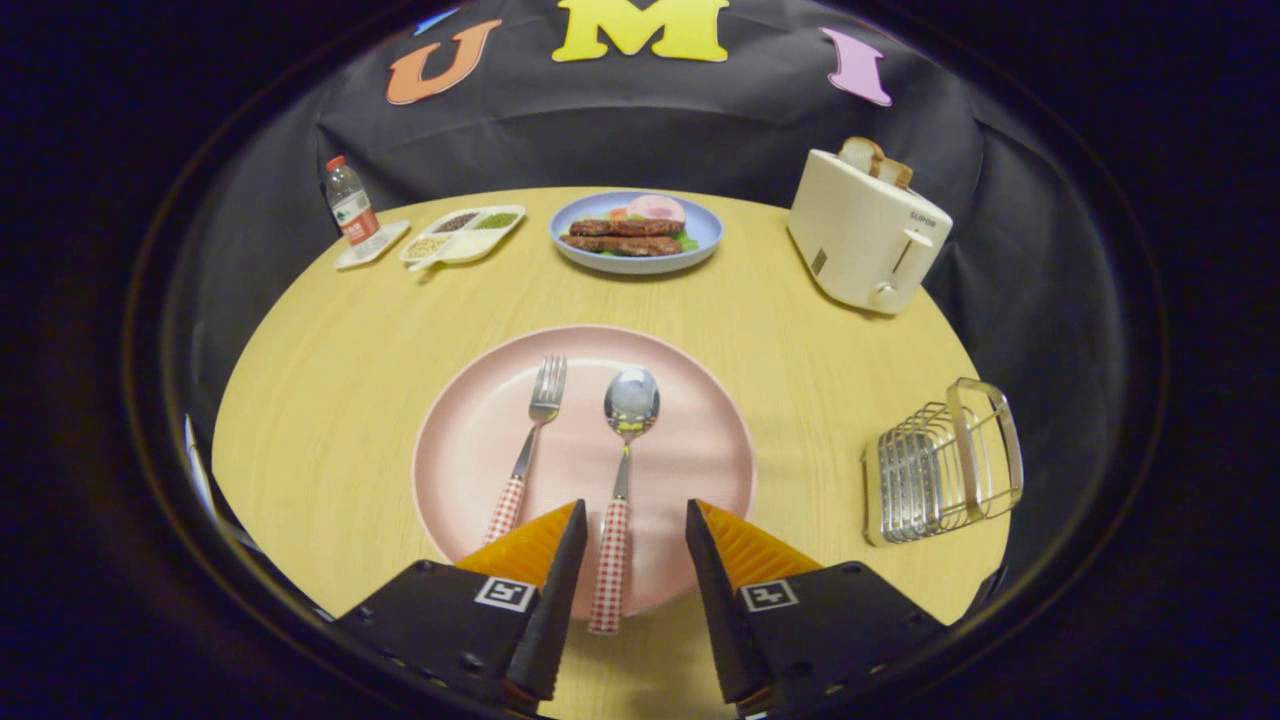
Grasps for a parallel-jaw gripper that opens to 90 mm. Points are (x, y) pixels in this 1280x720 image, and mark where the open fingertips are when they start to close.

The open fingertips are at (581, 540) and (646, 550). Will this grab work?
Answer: Yes

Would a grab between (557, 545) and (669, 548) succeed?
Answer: Yes

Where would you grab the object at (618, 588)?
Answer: [[581, 539], [646, 544]]

